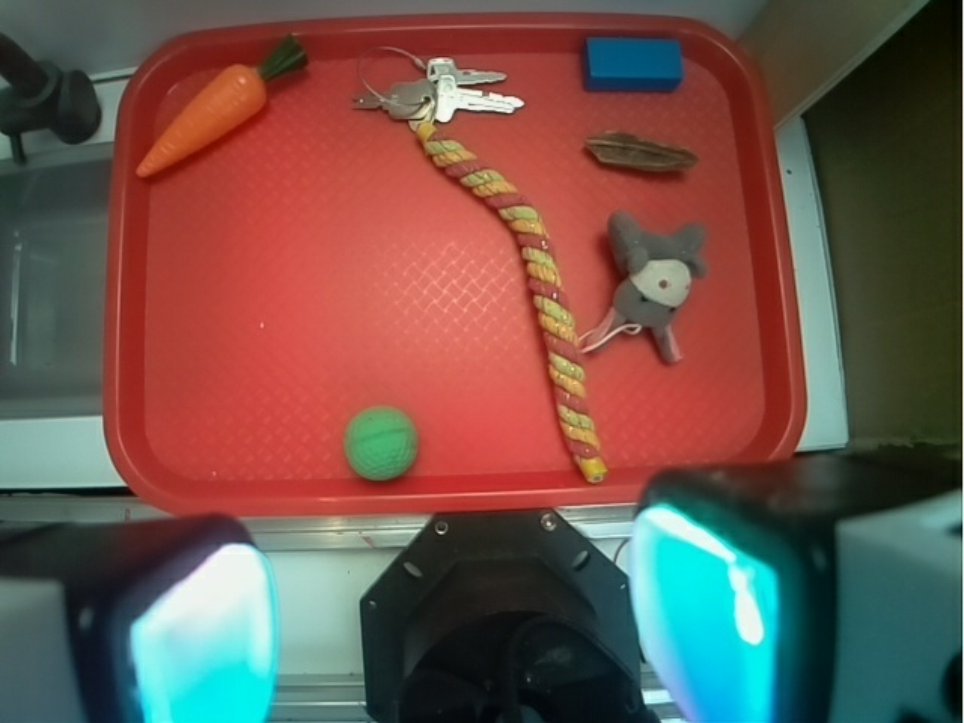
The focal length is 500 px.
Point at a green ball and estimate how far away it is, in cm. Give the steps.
Position in the image: (378, 443)
Edges: (381, 407), (381, 481)
Apparent size = 481 - 407 = 74 px
True size ≈ 3.7 cm
Depth = focal length · true size / apparent size = 500 · 3.7 / 74 = 25.0 cm
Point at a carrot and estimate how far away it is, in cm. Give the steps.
Position in the image: (204, 116)
Edges: (137, 174), (300, 44)
Apparent size = √((300 - 137)² + (174 - 44)²) = 208 px
True size ≈ 12.4 cm
Depth = focal length · true size / apparent size = 500 · 12.4 / 208 = 29.8 cm
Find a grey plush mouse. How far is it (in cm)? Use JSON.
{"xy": [657, 279], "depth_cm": 25.6}
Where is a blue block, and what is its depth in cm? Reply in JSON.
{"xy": [633, 62], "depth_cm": 29.1}
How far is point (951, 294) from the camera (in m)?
0.220
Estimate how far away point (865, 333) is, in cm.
27.7
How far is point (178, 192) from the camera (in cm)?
29.0
